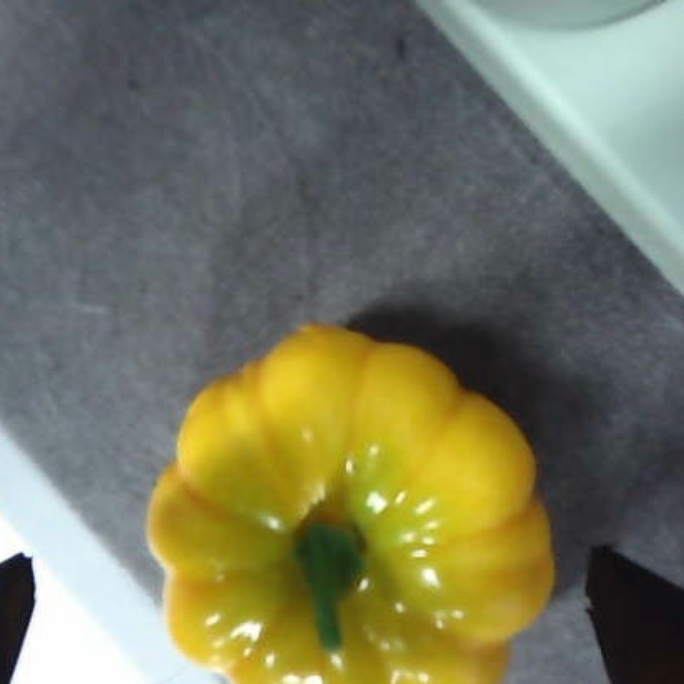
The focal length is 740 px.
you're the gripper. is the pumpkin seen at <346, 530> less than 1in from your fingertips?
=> yes
